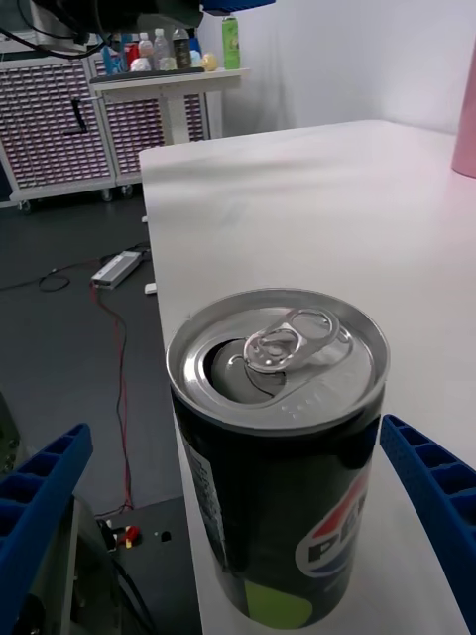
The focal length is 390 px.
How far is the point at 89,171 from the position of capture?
3265mm

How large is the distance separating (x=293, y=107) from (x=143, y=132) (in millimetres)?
2105

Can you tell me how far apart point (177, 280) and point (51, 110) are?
131.25 inches

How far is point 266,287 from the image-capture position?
0.32 m

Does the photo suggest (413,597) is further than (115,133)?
No

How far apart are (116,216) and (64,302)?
1250mm

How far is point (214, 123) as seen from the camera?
303.0 cm

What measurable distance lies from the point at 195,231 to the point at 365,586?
0.37 meters

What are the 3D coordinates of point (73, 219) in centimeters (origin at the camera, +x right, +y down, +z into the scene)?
(-126.9, -79.8, 307.3)

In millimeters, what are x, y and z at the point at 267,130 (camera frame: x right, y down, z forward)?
(159, -911, 1860)

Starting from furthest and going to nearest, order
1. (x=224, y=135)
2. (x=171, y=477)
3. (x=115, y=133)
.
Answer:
(x=115, y=133) → (x=224, y=135) → (x=171, y=477)

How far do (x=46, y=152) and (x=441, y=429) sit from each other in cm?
360.9

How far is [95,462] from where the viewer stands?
3.871 ft

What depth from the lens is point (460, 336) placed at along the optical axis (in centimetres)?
25.0

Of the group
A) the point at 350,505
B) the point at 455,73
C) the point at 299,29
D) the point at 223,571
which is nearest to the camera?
the point at 350,505

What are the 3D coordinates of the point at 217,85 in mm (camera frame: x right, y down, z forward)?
(-65, -933, 1535)

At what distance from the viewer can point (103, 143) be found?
3.17m

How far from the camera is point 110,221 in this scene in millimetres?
2956

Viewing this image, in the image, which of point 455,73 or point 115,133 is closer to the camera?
point 455,73

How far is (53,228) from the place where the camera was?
9.629ft

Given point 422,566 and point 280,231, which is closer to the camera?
point 422,566

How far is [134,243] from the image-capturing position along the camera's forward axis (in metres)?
2.57

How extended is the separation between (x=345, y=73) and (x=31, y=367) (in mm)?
1534
